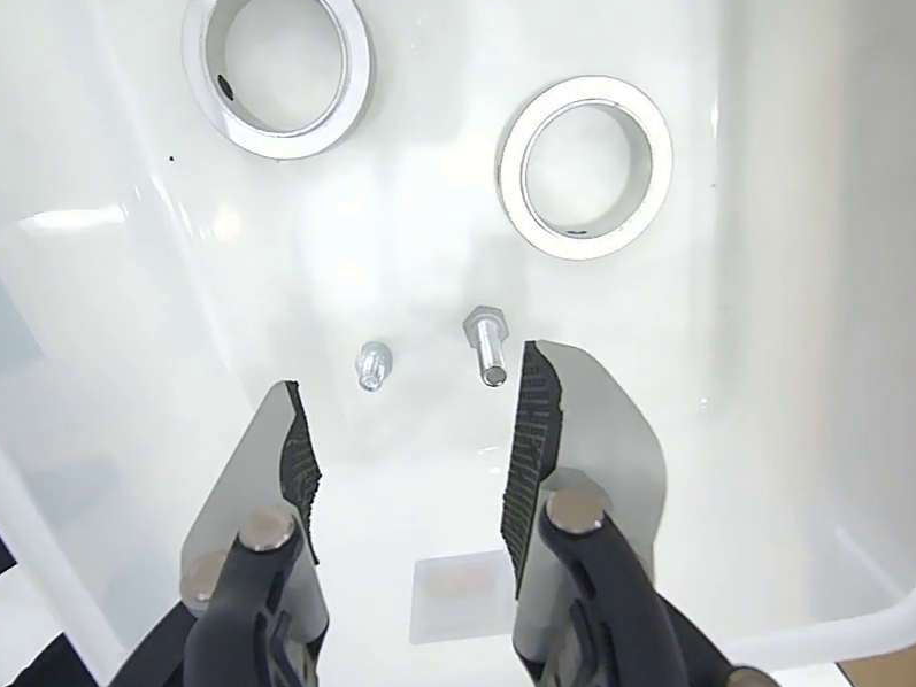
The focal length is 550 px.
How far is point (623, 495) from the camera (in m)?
0.10
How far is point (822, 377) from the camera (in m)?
0.20
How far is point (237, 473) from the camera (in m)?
0.10
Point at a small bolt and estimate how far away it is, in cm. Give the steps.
Pixel: (487, 331)
Opposite edges: (478, 305), (503, 382)
Apparent size = √((503 - 478)² + (382 - 305)²) = 81 px
Real size ≈ 2.8 cm
Depth = focal length × real size / apparent size = 550 × 2.8 / 81 = 19.0 cm
